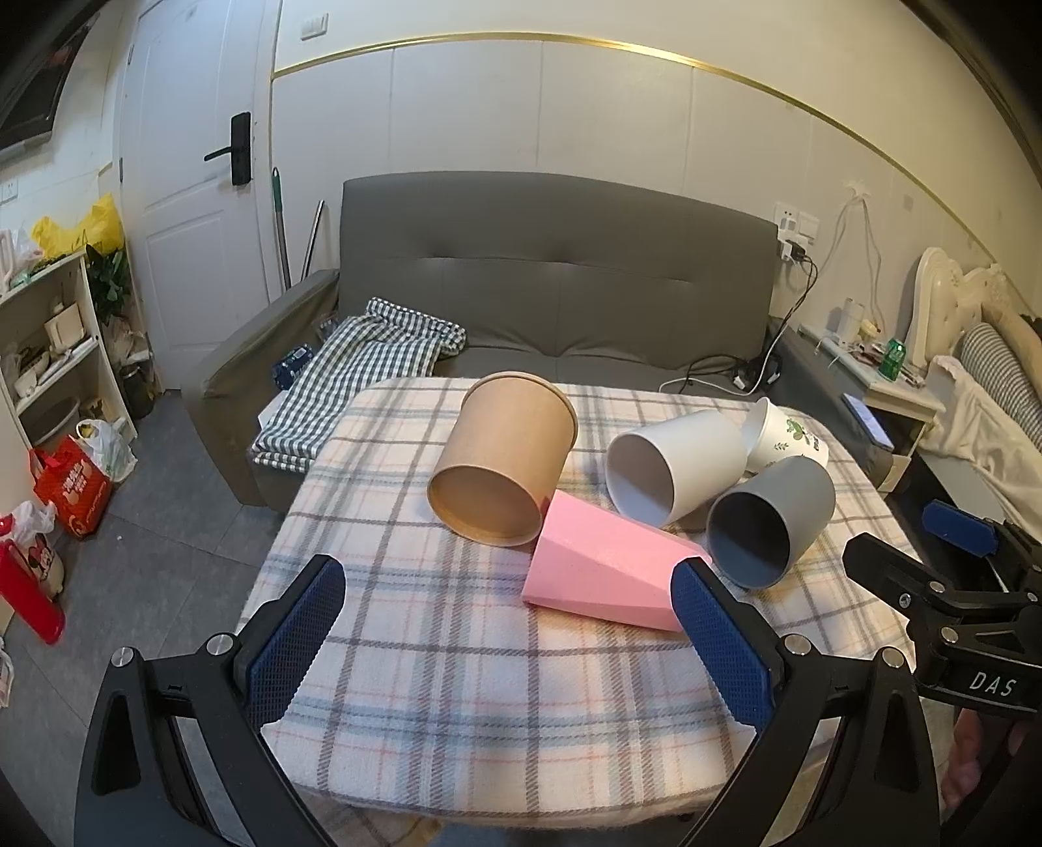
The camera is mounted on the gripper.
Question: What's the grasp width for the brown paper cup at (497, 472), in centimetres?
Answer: 7.1 cm, roughly.

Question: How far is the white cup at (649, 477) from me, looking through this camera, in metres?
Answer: I'd say 0.282 m.

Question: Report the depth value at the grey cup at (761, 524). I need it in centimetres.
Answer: 26.0 cm from the camera.

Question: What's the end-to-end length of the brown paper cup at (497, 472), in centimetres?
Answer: Probably 11.8 cm.

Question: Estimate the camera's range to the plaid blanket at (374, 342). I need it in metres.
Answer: Depth: 0.830 m.

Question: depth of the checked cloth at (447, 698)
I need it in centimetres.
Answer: Approximately 17.5 cm.

